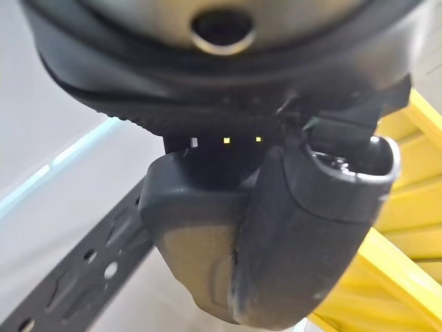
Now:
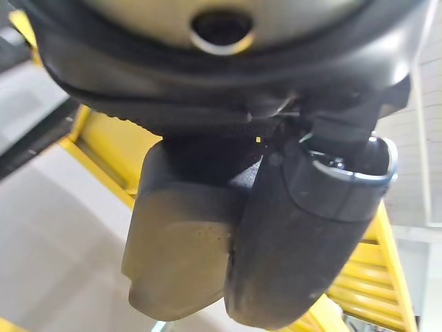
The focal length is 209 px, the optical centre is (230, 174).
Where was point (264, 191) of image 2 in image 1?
on the gripper
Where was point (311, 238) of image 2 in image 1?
on the gripper
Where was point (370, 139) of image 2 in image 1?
on the gripper
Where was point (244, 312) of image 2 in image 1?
on the gripper
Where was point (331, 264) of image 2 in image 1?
on the gripper
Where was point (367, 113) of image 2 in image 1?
on the gripper
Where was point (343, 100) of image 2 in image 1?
on the gripper
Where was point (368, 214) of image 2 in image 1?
on the gripper
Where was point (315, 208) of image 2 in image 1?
on the gripper
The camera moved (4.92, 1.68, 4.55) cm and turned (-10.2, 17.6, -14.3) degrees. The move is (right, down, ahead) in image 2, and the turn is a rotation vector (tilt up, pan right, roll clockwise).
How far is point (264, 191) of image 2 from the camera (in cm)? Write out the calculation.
Match in image 1: it moves with the camera, so can't triangulate
Depth by eye ≈ 6.7 cm
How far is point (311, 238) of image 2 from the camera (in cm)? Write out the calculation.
Match in image 1: it moves with the camera, so can't triangulate
Depth by eye ≈ 6.6 cm
